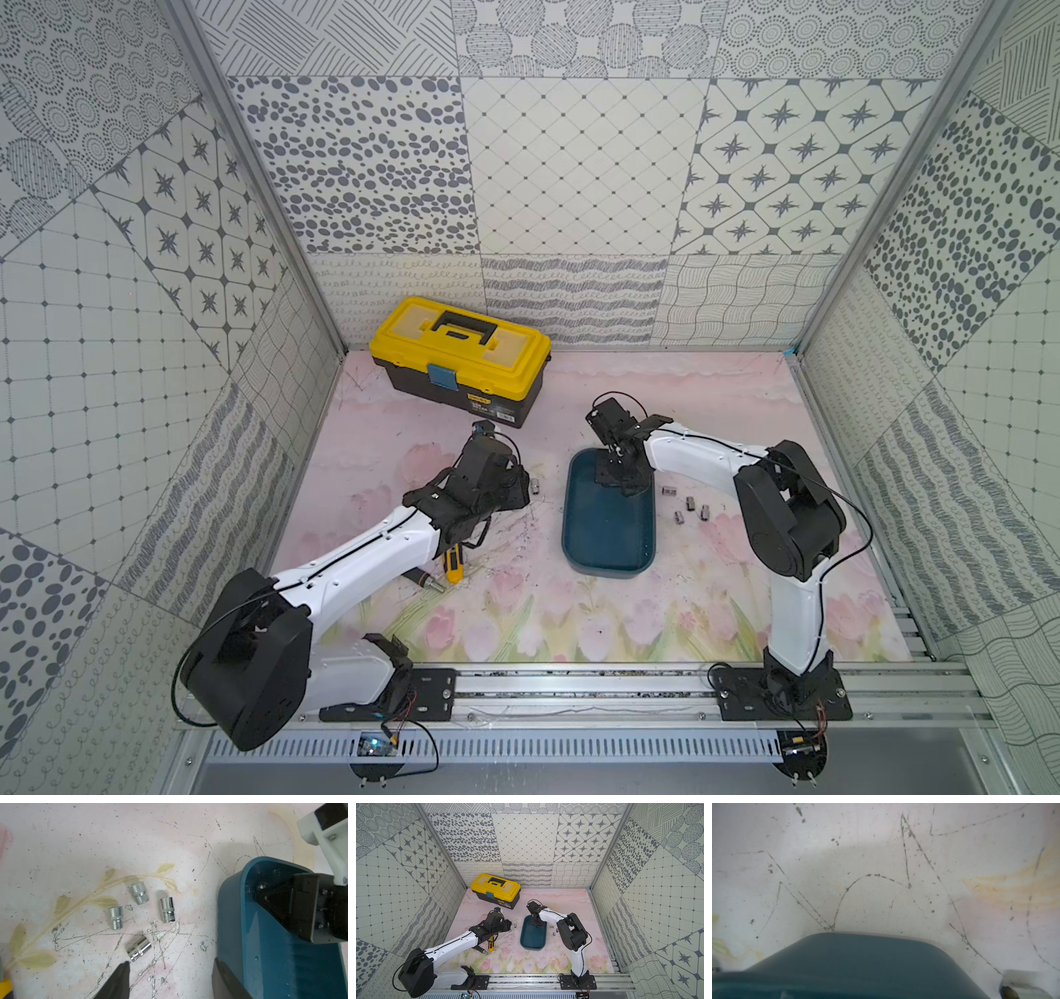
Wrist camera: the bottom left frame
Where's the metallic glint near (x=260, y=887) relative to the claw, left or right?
right
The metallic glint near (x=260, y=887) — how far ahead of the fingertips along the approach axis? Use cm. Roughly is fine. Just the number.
16
